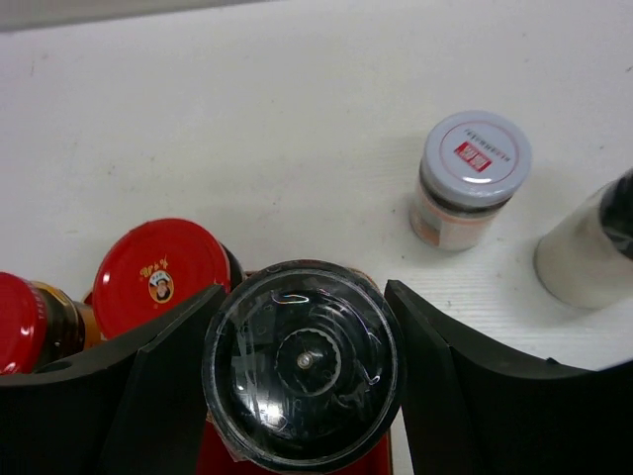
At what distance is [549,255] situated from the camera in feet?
0.89

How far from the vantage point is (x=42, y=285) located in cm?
19.8

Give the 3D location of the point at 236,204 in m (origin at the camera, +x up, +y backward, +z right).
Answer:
(0.032, -0.345, -0.072)

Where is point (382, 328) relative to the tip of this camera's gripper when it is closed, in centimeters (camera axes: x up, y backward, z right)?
(-0.6, 3.5, 2.4)

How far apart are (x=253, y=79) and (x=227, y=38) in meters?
0.07

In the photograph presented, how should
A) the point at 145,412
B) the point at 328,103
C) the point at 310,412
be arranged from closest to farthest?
the point at 145,412
the point at 310,412
the point at 328,103

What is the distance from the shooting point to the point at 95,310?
176 millimetres

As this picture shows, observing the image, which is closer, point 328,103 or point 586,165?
point 586,165

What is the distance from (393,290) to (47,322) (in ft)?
0.54

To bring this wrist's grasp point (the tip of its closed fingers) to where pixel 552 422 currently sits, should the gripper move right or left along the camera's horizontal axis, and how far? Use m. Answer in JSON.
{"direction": "right", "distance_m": 0.035}

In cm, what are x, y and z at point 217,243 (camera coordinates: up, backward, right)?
(-0.1, -18.3, -4.8)

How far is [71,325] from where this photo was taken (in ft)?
0.65

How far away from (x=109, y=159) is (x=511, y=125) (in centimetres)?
35.6

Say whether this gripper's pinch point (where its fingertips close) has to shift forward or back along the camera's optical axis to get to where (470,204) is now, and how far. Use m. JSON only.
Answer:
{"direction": "forward", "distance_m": 0.079}

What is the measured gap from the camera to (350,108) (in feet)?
1.21

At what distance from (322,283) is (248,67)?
351mm

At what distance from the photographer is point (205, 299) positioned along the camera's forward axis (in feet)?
0.41

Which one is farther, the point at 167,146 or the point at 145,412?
the point at 167,146

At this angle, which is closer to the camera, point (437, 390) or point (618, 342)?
point (437, 390)

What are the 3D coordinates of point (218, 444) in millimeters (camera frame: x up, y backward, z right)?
(-144, -272, -71)

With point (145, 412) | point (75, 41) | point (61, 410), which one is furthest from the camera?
point (75, 41)

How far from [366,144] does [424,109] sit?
0.07 m

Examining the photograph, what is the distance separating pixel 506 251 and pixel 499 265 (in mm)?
13

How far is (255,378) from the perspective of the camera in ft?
0.36

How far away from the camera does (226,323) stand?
0.12 metres

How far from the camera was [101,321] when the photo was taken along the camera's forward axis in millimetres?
173

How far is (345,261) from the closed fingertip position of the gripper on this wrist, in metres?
0.17
